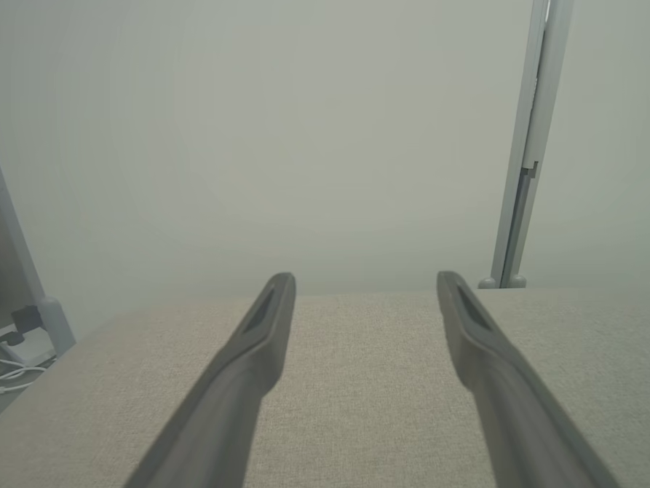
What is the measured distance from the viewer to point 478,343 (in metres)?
0.077

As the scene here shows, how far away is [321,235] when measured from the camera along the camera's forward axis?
0.756m

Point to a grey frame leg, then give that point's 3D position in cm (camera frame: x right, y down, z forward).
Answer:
(44, 315), at (-58.5, 15.0, 80.0)

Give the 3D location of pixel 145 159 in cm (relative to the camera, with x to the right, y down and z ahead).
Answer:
(-33.0, -15.6, 70.6)

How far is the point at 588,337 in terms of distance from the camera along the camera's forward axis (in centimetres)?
35.5

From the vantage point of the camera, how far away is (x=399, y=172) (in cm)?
70.8

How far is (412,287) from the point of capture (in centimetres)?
79.1

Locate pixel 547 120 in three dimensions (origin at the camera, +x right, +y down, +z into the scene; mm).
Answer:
(447, -251, 666)

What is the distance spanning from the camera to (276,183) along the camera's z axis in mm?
719

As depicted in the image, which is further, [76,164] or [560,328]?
[76,164]

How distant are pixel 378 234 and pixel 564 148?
16.84 inches

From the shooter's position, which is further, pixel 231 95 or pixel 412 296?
pixel 231 95

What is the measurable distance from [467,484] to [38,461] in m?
0.324

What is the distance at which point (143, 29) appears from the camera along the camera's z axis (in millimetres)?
631

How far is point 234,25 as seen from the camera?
0.628 metres

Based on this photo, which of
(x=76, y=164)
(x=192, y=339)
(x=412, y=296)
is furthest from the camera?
(x=76, y=164)

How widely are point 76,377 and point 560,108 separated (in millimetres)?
871

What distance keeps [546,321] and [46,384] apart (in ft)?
1.793
